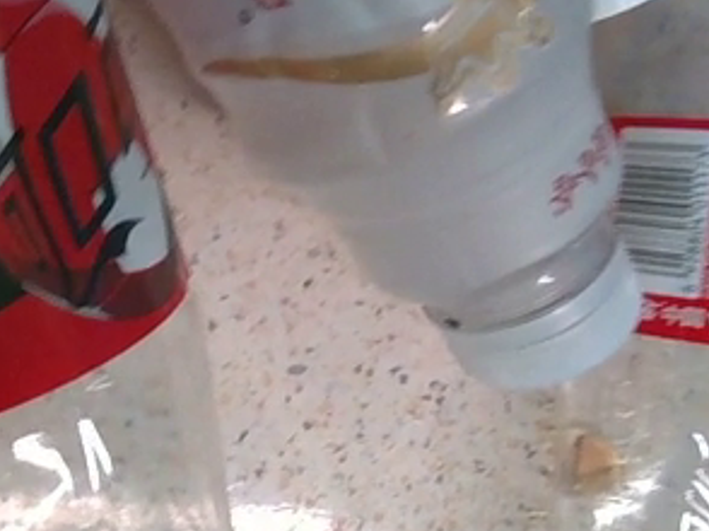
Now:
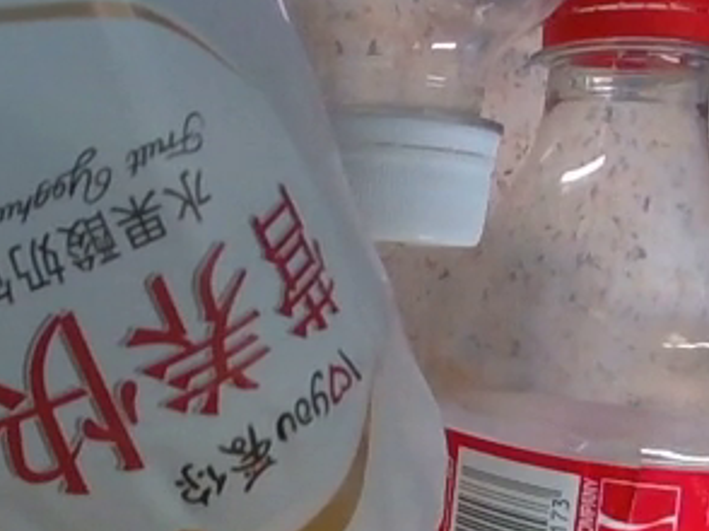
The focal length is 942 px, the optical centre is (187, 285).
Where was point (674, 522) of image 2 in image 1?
out of view
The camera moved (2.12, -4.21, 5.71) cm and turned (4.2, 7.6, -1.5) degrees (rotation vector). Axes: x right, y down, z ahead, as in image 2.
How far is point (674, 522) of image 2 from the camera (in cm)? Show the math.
Same point in image 1: out of view, so can't triangulate
Depth ~ 13.6 cm
